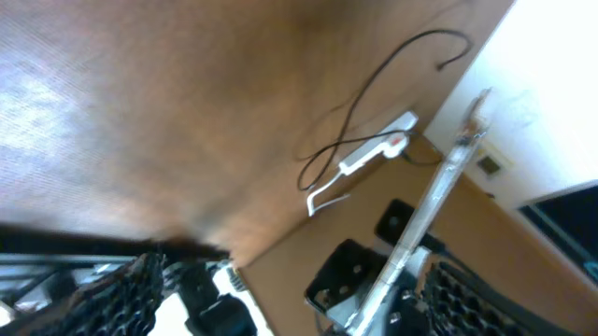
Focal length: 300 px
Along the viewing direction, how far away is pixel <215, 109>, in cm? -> 26.7 cm.
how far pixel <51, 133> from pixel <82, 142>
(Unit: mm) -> 21 mm.
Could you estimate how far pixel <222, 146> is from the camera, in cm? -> 32.2 cm.
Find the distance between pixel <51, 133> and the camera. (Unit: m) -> 0.186 m.
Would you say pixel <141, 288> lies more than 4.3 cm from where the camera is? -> Yes.
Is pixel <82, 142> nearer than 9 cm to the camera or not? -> No.
